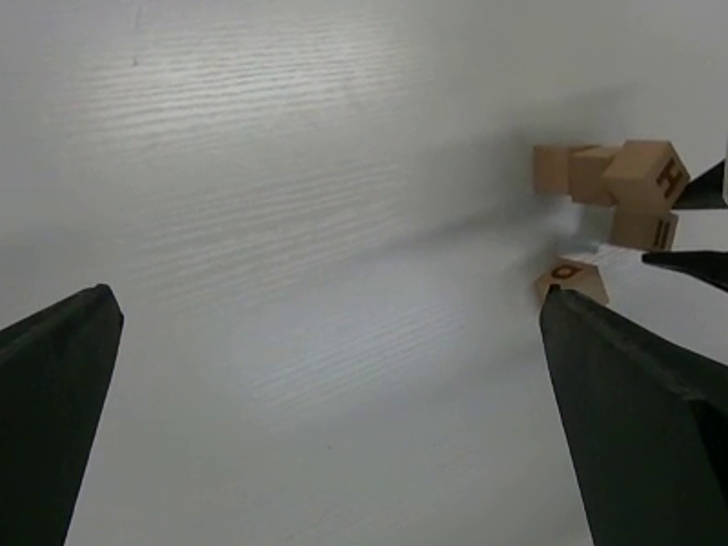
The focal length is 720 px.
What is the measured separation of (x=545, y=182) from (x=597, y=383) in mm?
346

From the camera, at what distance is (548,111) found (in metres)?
0.450

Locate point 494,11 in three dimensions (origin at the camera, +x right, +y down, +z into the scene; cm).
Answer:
(7.8, -15.6, 41.4)

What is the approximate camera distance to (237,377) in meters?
0.371

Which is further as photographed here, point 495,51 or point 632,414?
point 495,51

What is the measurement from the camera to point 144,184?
0.328 meters

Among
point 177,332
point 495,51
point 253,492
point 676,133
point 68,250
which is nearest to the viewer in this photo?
point 68,250

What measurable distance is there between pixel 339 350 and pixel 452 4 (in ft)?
0.677

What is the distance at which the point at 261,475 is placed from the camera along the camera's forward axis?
389 millimetres

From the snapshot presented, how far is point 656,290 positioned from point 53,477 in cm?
49.3

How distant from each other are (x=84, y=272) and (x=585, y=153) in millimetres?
284

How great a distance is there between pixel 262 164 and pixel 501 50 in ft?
0.554

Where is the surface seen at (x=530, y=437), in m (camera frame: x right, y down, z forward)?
(0.112, 0.111, 0.492)

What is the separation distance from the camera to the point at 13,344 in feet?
0.361

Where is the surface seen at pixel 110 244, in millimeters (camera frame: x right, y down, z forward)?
(-116, -13, 325)

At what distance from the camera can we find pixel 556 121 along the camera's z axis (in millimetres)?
455

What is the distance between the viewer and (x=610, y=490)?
116 mm

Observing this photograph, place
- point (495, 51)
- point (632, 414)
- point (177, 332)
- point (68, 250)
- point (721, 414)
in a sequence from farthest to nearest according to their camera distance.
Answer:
point (495, 51), point (177, 332), point (68, 250), point (632, 414), point (721, 414)

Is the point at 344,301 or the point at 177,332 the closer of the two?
the point at 177,332

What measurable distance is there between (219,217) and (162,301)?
0.048m

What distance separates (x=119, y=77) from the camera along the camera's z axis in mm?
314

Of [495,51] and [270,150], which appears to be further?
[495,51]

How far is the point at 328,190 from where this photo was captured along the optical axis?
37.9cm
